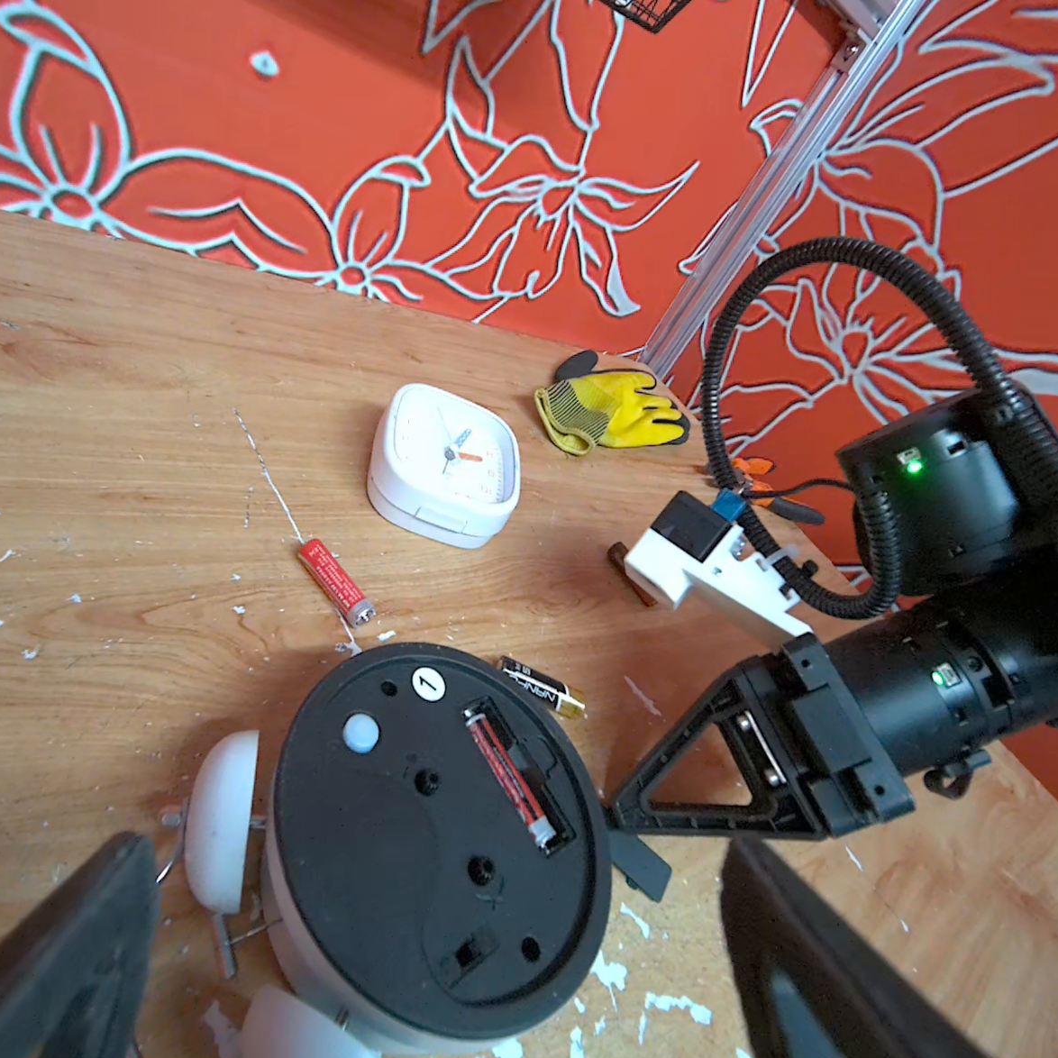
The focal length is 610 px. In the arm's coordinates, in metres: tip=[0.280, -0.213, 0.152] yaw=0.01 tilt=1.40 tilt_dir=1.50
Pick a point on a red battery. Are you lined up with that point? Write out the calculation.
Red battery: pixel (326, 569)
Where the gripper would land if lowered straight down: (290, 1046)
Error right in the image ≈ -0.014 m (as if seen from straight overhead; perspective puts the point's pixel right of the landing spot)
Error up in the image ≈ 0.182 m
Image right, in the arm's axes = (cos(yaw), sin(yaw)) = (cos(0.01), sin(0.01)) = (1.000, 0.010)
Image up, in the arm's axes = (-sin(yaw), cos(yaw)) = (-0.010, 1.000)
Move = error right * image right + error up * image up = -0.014 * (1.000, 0.010) + 0.182 * (-0.010, 1.000) = (-0.016, 0.182) m
Target = tip + move = (0.280, -0.213) + (-0.016, 0.182) = (0.264, -0.031) m
Length of the move = sqrt((-0.016)^2 + 0.182^2) = 0.183 m
Lined up (within 0.02 m)? 0.183 >= 0.02, so no
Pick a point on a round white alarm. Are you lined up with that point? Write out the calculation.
Round white alarm: pixel (446, 456)
Where the gripper would land if lowered straight down: (290, 1046)
Error right in the image ≈ 0.039 m
Error up in the image ≈ 0.281 m
Image right, in the arm's axes = (cos(yaw), sin(yaw)) = (cos(0.01), sin(0.01)) = (1.000, 0.010)
Image up, in the arm's axes = (-sin(yaw), cos(yaw)) = (-0.010, 1.000)
Move = error right * image right + error up * image up = 0.039 * (1.000, 0.010) + 0.281 * (-0.010, 1.000) = (0.036, 0.281) m
Target = tip + move = (0.280, -0.213) + (0.036, 0.281) = (0.316, 0.068) m
Length of the move = sqrt(0.036^2 + 0.281^2) = 0.283 m
Lined up (within 0.02 m)? 0.283 >= 0.02, so no
